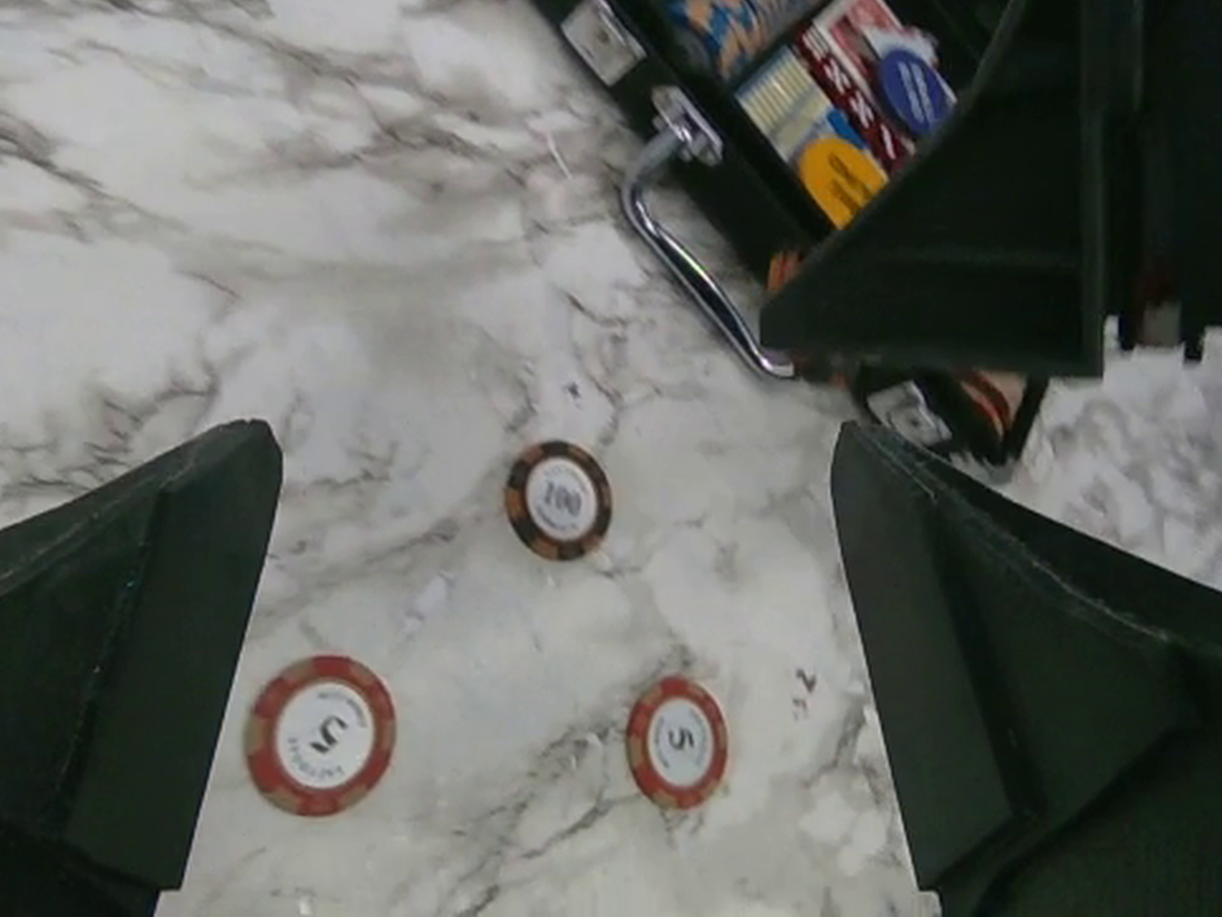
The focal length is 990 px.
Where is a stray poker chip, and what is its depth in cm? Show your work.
Pixel: (321, 728)
Edges: (269, 685), (373, 788)
Size in pixels = √((373 - 269)² + (788 - 685)²) = 146 px
Physical size ≈ 4.0 cm
Depth = focal length · physical size / size in pixels = 990 · 4.0 / 146 = 27.1 cm
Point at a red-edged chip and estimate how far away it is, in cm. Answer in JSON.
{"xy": [675, 726], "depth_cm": 32.1}
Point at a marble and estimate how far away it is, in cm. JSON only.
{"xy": [188, 127], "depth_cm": 29.9}
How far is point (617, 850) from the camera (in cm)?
29.9
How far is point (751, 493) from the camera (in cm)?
37.7
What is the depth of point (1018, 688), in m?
0.086
